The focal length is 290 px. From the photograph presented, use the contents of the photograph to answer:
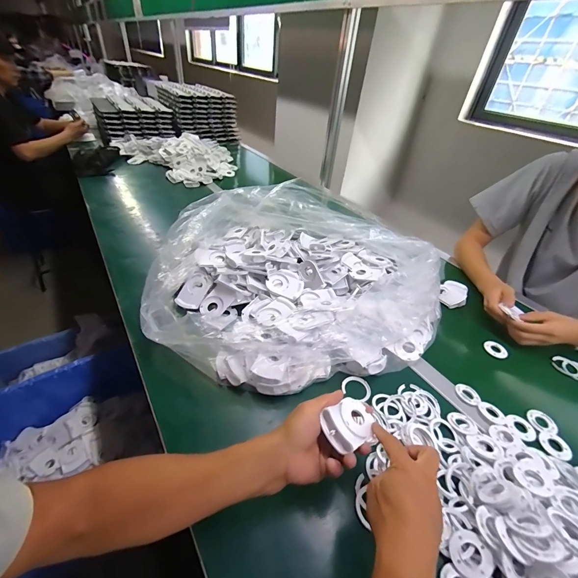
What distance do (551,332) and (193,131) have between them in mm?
1916

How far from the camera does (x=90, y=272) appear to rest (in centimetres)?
206.6

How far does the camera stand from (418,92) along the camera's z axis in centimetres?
160.6

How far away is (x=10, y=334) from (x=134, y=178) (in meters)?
1.596

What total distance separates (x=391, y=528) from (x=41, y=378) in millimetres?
939

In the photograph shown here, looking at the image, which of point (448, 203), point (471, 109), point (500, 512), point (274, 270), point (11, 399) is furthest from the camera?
point (448, 203)

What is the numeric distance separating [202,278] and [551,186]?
89.0 cm

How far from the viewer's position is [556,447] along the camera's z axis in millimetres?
471

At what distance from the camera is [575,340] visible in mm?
608

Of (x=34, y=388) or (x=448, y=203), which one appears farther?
(x=448, y=203)

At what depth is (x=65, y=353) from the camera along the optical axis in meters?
1.259

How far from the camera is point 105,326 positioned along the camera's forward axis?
50.05 inches

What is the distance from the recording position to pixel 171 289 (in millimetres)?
607

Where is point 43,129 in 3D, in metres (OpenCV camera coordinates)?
(-1.393, -0.903, 1.645)

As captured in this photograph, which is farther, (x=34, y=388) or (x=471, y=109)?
(x=471, y=109)

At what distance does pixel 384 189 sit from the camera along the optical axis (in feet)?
6.309

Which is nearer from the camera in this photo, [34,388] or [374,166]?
[34,388]

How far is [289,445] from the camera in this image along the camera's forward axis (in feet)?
1.133

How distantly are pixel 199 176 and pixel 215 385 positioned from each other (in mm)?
1044

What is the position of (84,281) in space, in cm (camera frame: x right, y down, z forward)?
(-145.9, -5.4, 207.1)

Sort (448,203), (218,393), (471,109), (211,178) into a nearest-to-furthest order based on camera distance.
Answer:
(218,393), (211,178), (471,109), (448,203)

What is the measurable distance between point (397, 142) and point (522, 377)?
1445mm

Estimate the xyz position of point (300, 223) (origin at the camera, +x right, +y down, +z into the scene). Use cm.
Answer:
(3.3, -19.7, 86.6)
